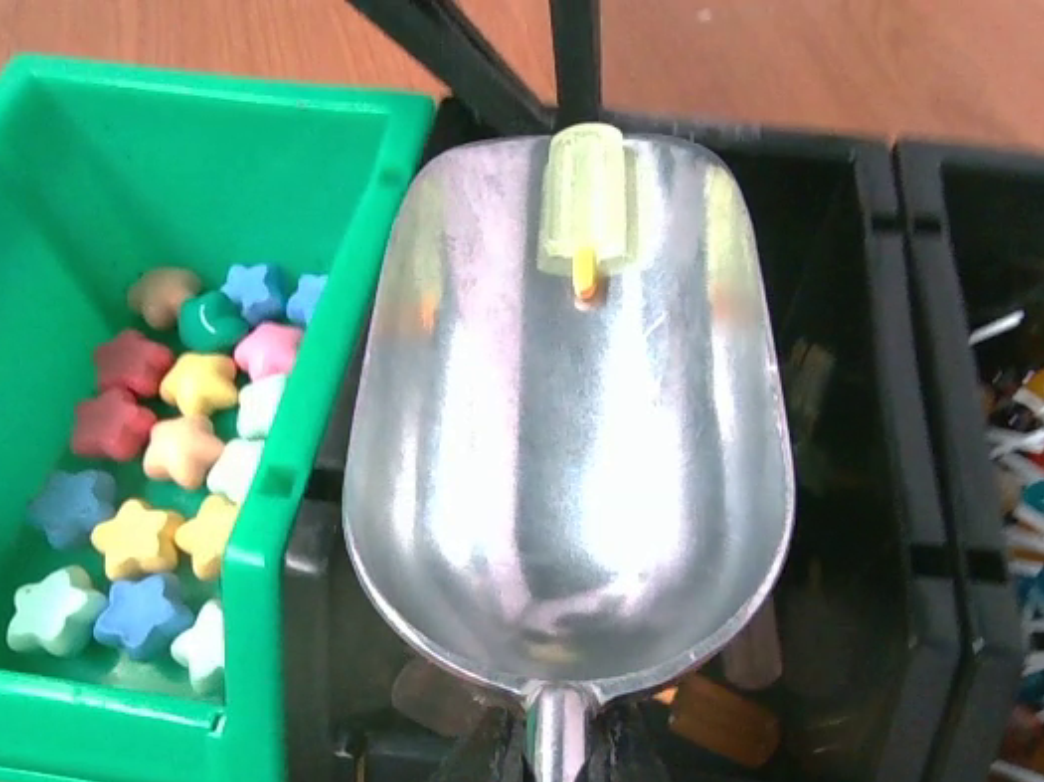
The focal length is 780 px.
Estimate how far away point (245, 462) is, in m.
0.221
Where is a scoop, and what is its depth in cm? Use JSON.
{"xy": [571, 486], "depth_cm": 10.8}
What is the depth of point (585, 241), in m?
0.125
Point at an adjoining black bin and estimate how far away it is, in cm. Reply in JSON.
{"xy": [991, 217], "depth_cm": 20.2}
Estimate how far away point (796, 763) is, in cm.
17.7
